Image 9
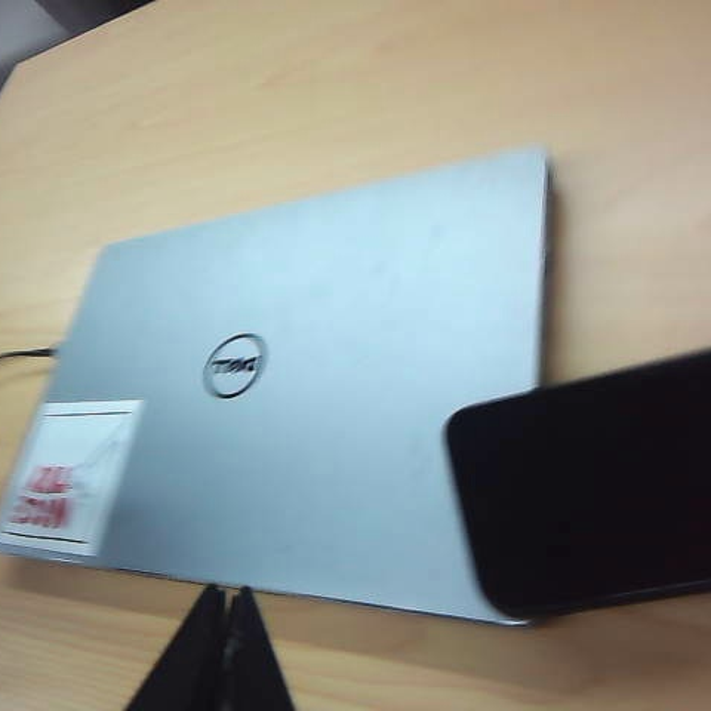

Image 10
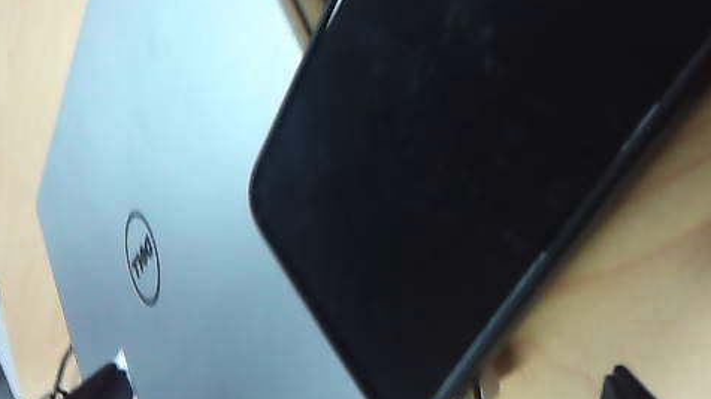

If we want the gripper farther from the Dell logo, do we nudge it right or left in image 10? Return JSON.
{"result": "right"}

